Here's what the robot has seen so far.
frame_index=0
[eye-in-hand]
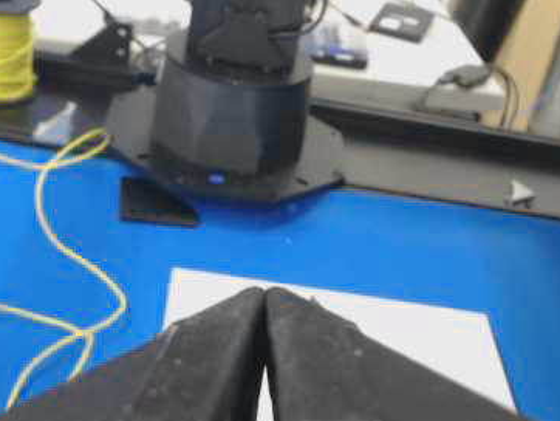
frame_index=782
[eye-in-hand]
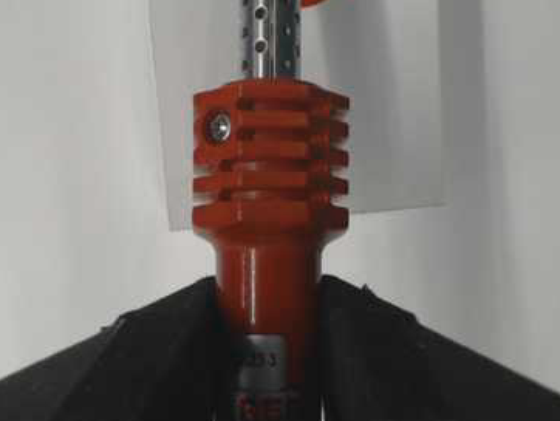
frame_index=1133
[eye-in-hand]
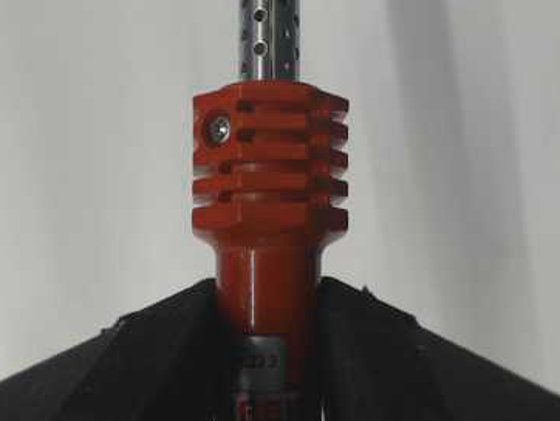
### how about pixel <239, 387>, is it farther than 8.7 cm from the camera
yes

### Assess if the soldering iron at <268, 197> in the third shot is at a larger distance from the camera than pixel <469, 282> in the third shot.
no

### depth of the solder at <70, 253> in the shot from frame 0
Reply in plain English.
Maybe 66.9 cm.

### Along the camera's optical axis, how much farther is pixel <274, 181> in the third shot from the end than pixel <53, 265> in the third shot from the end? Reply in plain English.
Around 10.7 cm deeper.

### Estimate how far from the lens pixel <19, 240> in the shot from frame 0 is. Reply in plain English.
Roughly 67.5 cm from the viewpoint.

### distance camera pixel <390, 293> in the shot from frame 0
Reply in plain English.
Somewhere near 69.5 cm.

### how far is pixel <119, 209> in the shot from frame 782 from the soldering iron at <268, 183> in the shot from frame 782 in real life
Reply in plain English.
I'd say 7.1 cm.

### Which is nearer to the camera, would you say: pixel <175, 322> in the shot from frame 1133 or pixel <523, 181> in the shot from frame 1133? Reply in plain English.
Pixel <175, 322> in the shot from frame 1133 is closer.

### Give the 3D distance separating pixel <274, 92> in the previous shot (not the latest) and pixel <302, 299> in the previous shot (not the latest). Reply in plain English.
Approximately 3.1 cm.

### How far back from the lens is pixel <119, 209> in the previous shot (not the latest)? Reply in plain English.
Roughly 21.1 cm from the viewpoint.

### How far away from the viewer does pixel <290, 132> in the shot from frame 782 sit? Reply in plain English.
15.0 cm, roughly.

